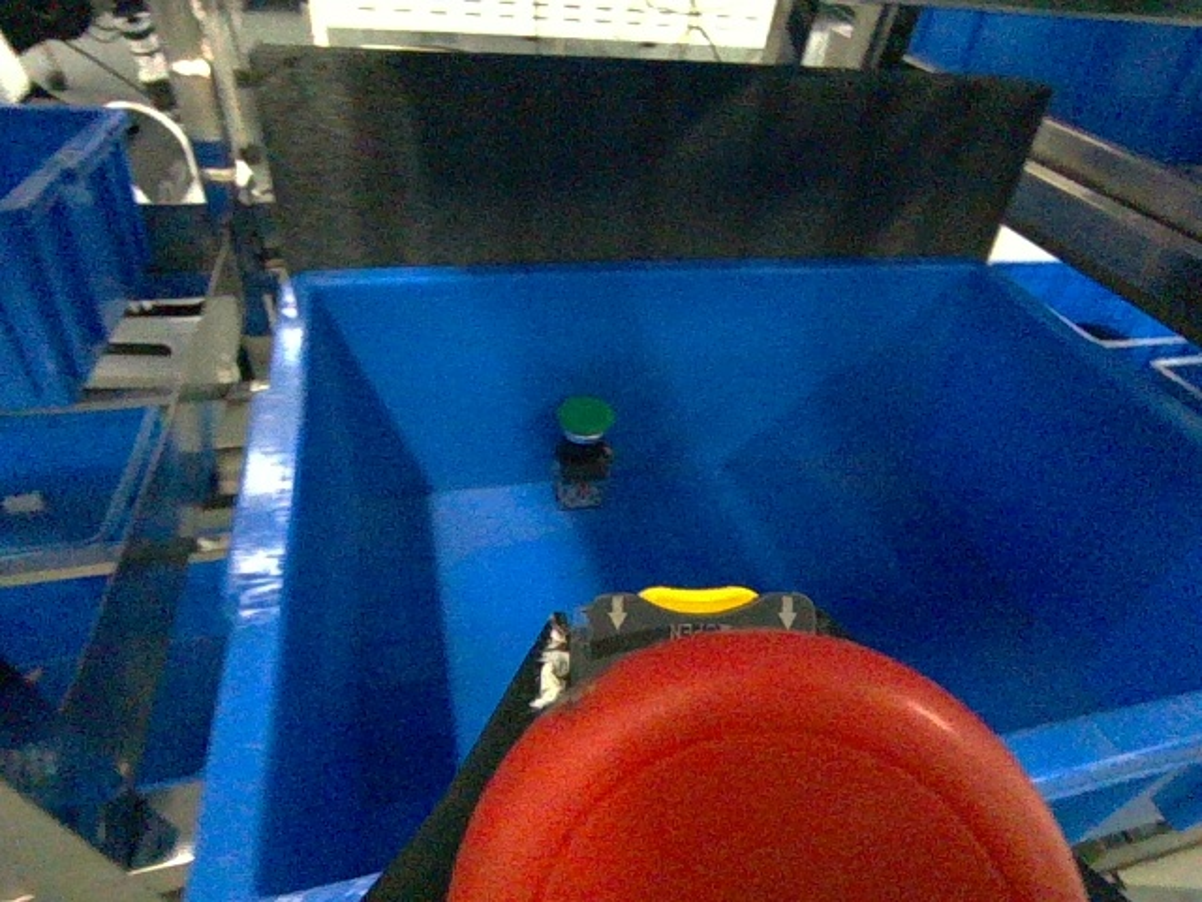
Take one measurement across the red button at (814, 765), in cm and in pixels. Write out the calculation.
True size ≈ 4.6 cm
Endpoints: (500, 765), (1018, 765)
Apparent size = 1018 - 500 = 518 px
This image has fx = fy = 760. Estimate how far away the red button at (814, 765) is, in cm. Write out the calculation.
Distance = focal length * true size / apparent size = 760 * 4.6 / 518 = 6.7 cm
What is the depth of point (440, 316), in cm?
44.7
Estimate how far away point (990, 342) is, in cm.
51.7
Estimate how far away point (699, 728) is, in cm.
6.7
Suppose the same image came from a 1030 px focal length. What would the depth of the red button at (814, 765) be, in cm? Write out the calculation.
Distance = focal length * true size / apparent size = 1030 * 4.6 / 518 = 9.1 cm
